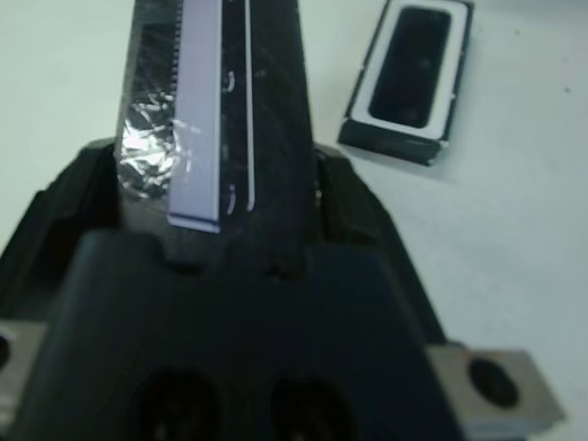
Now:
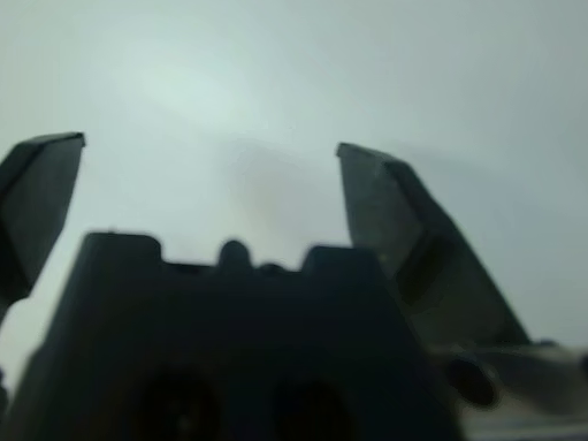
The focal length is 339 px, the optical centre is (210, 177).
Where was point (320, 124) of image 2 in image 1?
hidden
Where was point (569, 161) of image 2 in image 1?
out of view
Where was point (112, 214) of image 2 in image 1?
hidden
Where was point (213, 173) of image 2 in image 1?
hidden
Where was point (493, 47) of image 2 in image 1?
[534, 254]
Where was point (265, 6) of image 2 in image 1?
hidden
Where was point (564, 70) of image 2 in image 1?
out of view
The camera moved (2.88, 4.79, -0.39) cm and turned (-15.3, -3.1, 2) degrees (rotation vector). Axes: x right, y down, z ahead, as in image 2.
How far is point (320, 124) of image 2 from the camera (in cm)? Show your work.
Same point in image 1: hidden, so can't triangulate
Depth ≈ 16.6 cm
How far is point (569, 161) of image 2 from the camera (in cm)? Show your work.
Same point in image 1: out of view, so can't triangulate
Depth ≈ 13.6 cm
